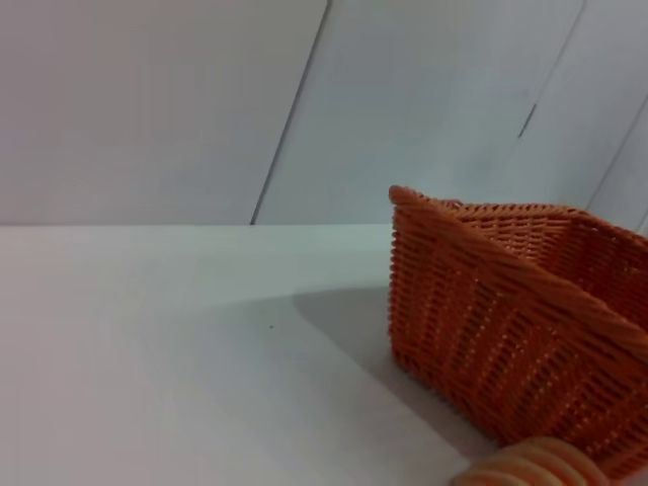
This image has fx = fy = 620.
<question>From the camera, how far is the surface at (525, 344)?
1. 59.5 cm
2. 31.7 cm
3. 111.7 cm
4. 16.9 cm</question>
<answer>2. 31.7 cm</answer>
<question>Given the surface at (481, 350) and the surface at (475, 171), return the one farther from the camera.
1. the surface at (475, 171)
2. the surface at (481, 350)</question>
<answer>1. the surface at (475, 171)</answer>
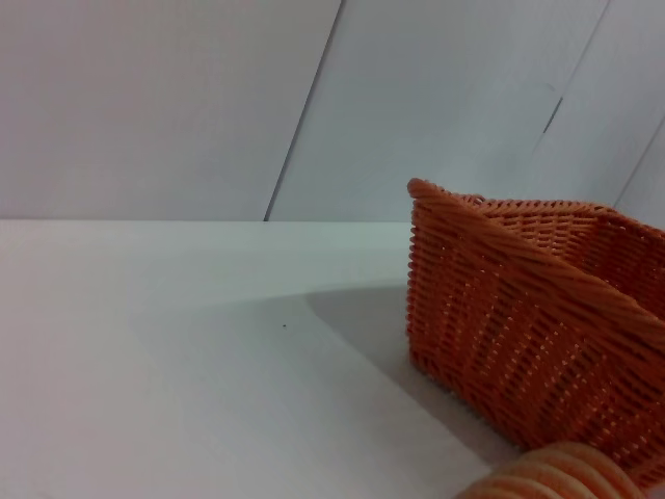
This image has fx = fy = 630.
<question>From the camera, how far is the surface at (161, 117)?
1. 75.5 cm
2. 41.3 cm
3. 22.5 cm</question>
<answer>2. 41.3 cm</answer>
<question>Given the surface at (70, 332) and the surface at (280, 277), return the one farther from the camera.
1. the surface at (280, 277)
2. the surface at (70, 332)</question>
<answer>1. the surface at (280, 277)</answer>
